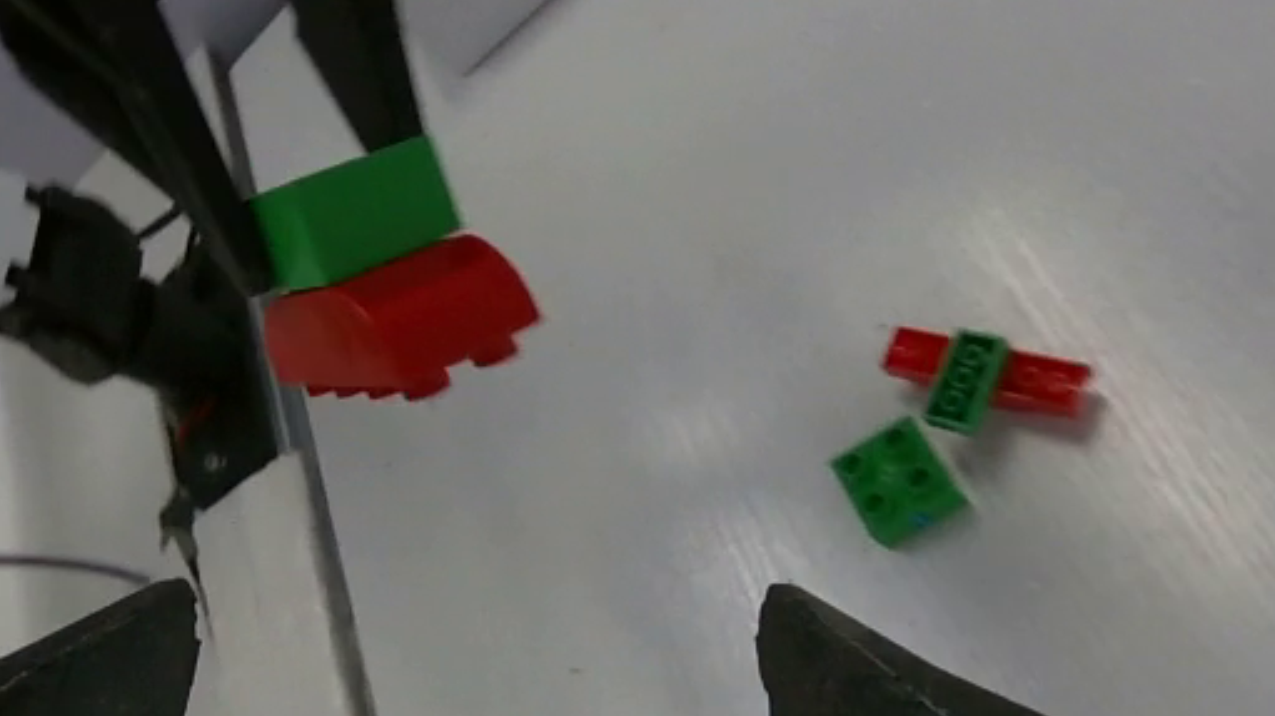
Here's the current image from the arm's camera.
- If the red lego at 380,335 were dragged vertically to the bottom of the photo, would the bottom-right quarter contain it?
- no
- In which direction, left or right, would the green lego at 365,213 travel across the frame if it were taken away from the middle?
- left
